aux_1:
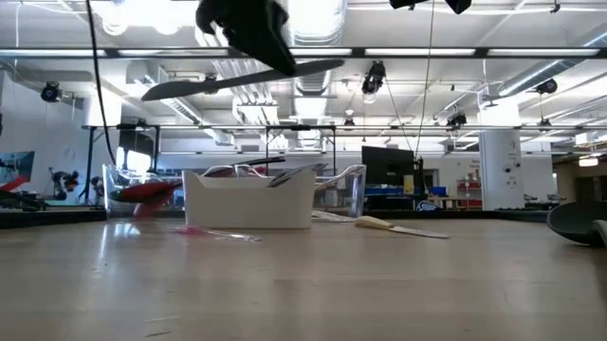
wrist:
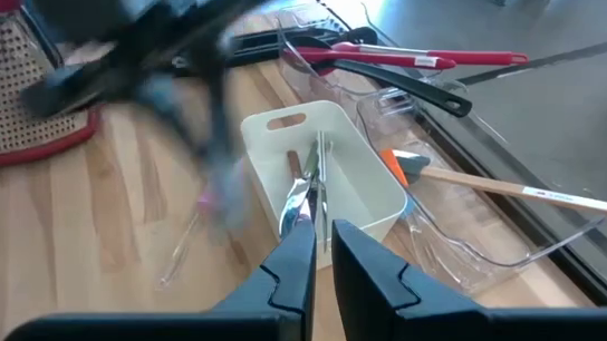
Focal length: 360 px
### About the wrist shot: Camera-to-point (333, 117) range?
Approximately 19.5 inches.

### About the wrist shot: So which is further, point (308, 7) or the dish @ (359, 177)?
Point (308, 7).

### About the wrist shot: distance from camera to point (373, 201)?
Approximately 18.0 inches.

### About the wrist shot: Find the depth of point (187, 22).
Approximately 8.4 inches.

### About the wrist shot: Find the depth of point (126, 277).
Approximately 15.3 inches.

